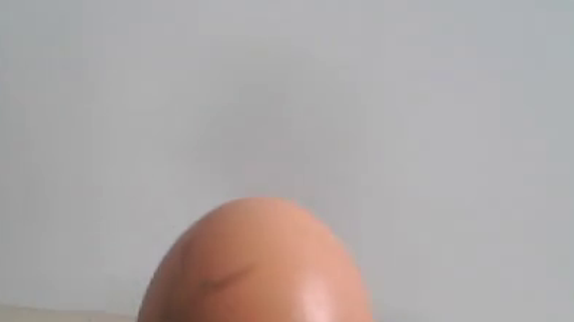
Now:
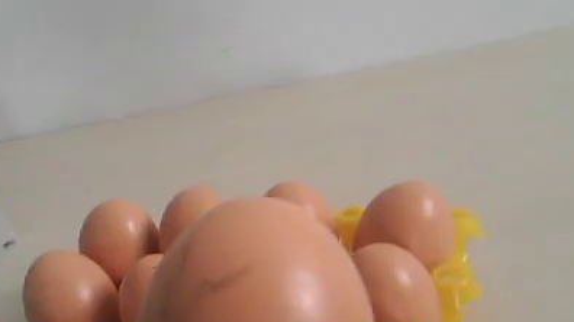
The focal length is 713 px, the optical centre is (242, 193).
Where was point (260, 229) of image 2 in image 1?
moved
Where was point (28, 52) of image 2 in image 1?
hidden
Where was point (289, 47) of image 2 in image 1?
[416, 321]
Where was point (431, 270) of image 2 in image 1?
out of view
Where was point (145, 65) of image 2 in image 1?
hidden
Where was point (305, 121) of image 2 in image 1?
out of view
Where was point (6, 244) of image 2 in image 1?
out of view
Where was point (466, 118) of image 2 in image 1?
out of view
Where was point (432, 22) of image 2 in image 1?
out of view
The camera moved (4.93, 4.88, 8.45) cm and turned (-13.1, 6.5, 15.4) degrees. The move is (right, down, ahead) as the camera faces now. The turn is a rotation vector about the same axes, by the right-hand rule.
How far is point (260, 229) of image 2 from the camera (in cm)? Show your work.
Same point in image 1: it moved, so can't triangulate
Depth ~ 11.3 cm
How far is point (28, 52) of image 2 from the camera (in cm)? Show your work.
Same point in image 1: hidden, so can't triangulate
Depth ~ 58.9 cm
